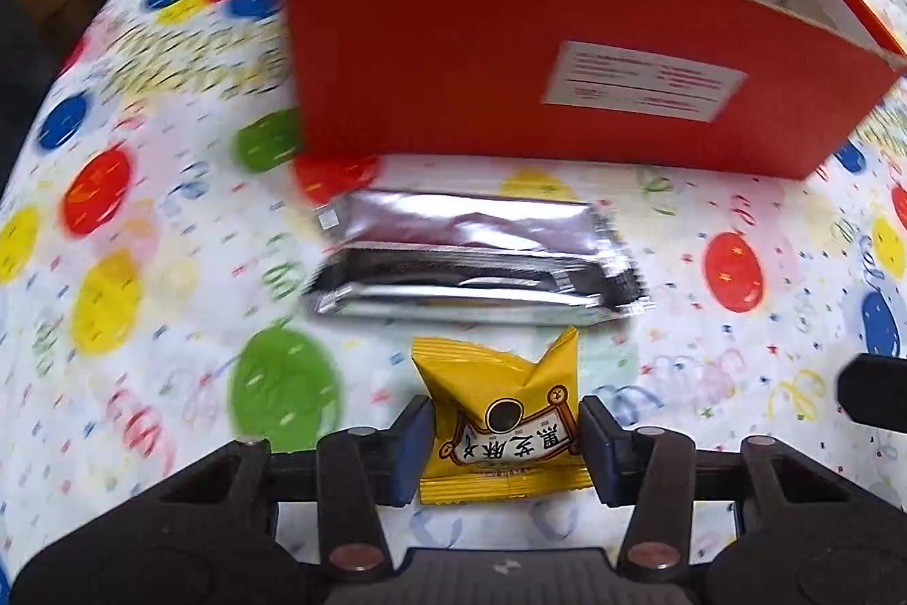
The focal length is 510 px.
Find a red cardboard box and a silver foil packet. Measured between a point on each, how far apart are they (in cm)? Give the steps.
Red cardboard box: pixel (426, 43), depth: about 16.1 cm
Silver foil packet: pixel (411, 254), depth: about 17.9 cm
Gap across the image: about 7.3 cm
Depth gap = 17.9 - 16.1 = 1.8 cm
Straight-line distance = sqrt(gap across the image^2 + depth gap^2) = sqrt(7.3^2 + 1.8^2) = 7.5 cm
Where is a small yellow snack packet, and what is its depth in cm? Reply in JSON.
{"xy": [505, 410], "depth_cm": 14.0}
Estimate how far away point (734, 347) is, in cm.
20.9
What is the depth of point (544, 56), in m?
0.171
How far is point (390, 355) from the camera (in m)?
0.181
